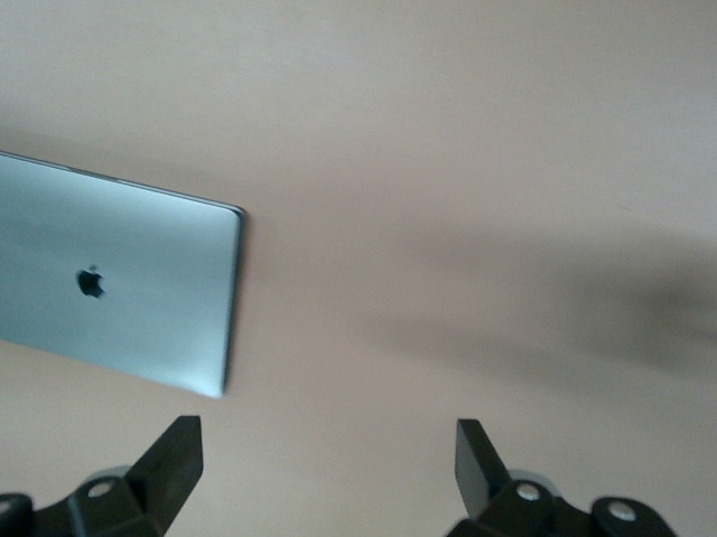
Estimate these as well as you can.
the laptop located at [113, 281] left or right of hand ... left
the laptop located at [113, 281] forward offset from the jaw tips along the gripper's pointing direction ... 28.3 centimeters
